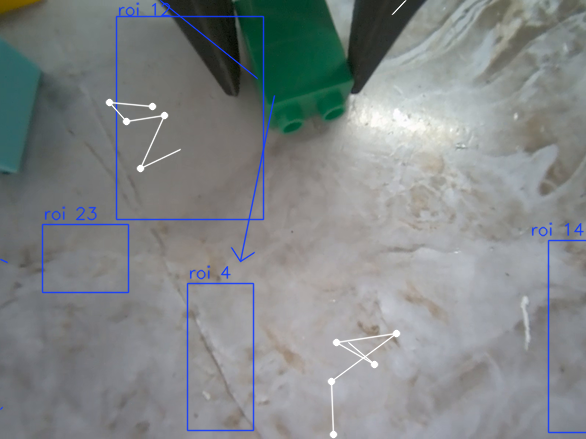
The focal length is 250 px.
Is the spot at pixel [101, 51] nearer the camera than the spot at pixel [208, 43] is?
No
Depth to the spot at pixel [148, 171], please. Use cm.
Approximately 9.2 cm
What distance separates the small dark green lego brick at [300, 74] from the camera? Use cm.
Approximately 8.3 cm
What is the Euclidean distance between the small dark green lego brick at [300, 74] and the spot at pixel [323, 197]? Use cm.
Approximately 4.0 cm
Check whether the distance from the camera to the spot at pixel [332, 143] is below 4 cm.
No
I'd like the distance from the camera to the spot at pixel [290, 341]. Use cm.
Approximately 8.8 cm
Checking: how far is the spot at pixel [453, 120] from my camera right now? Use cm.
Approximately 10.1 cm
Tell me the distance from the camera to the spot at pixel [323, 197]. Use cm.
Approximately 9.4 cm
